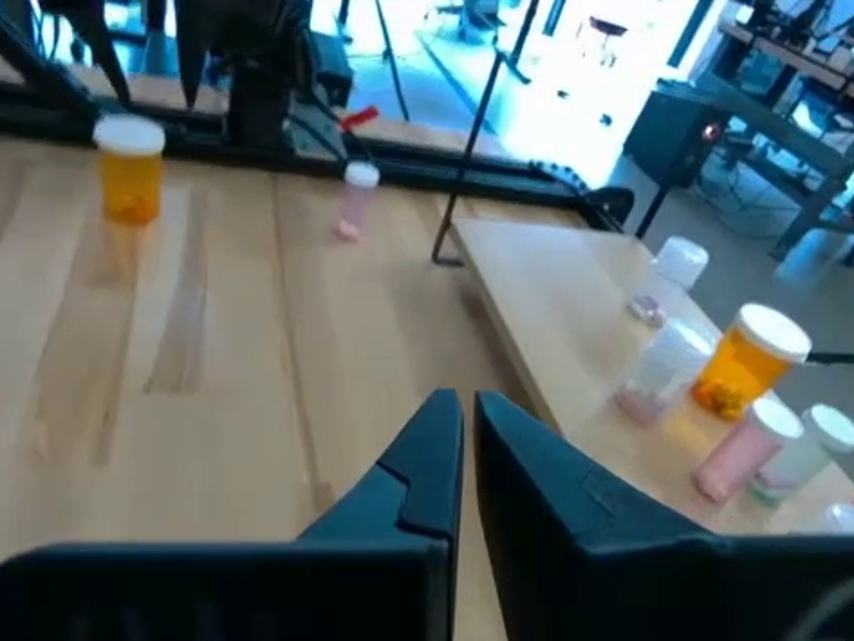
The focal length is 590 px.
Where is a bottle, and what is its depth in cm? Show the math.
Position in the image: (833, 436)
Opposite edges: (752, 485), (848, 417)
Span in the image = sqrt((848 - 752)^2 + (485 - 417)^2) = 118 px
Actual span: about 6.1 cm
Distance from the camera = focal length * actual span / span in the image = 590 * 6.1 / 118 = 30.5 cm
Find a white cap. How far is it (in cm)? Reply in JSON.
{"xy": [127, 134], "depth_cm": 41.5}
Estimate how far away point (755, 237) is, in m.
3.206
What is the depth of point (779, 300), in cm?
265.1
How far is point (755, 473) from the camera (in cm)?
31.5
